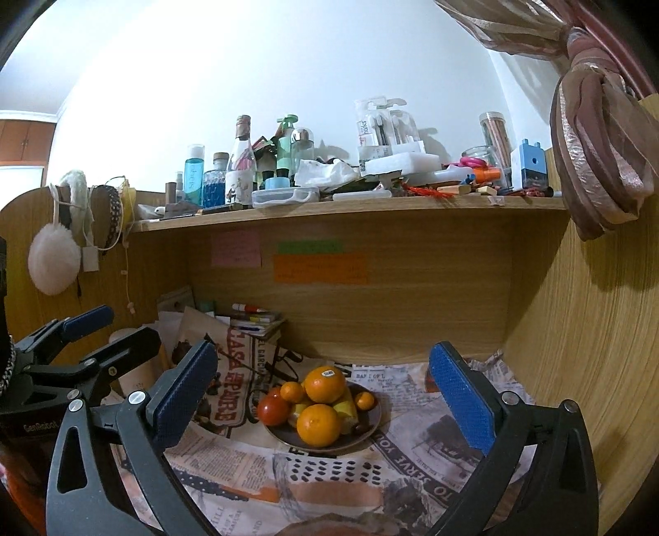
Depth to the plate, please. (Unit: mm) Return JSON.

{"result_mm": 347}

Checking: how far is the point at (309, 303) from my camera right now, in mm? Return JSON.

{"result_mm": 552}

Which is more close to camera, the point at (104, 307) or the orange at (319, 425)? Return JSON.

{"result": "point at (104, 307)"}

